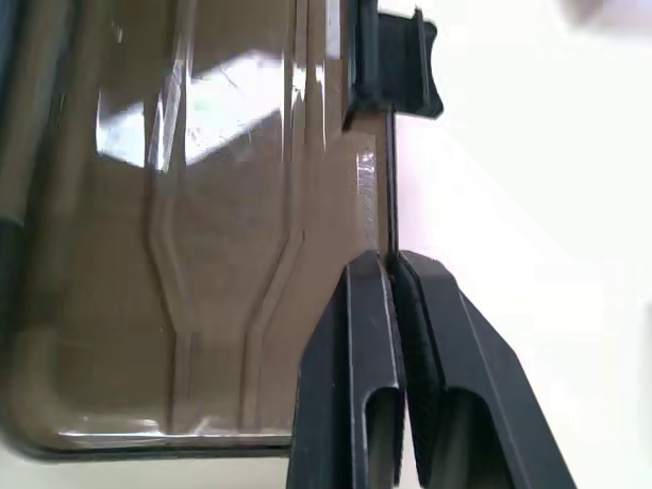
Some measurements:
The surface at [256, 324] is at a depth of four inches.
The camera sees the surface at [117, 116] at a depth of five inches.
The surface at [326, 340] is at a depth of three inches.
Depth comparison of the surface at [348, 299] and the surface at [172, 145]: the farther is the surface at [172, 145].
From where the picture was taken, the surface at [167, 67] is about five inches away.
